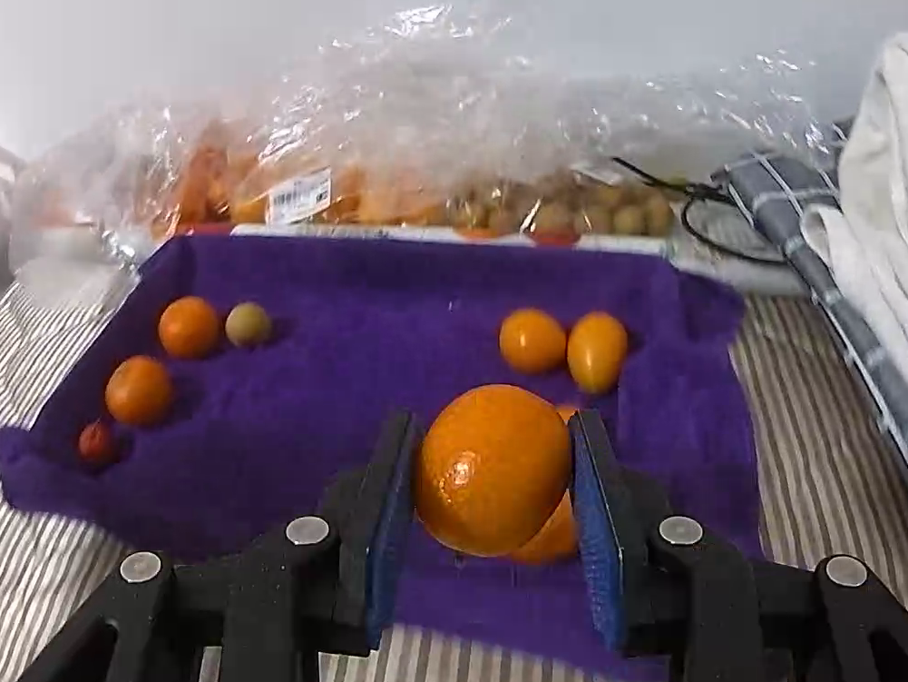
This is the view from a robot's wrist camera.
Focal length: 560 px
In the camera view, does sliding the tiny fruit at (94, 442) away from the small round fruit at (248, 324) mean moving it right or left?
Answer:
left
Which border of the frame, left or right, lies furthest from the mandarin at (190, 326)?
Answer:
right
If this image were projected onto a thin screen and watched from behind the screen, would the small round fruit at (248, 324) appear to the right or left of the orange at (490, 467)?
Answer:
right
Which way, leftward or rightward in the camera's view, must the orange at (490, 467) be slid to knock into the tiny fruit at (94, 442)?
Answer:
leftward
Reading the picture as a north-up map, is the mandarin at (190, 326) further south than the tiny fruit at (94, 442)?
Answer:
no
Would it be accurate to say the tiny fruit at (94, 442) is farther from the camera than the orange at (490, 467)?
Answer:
yes
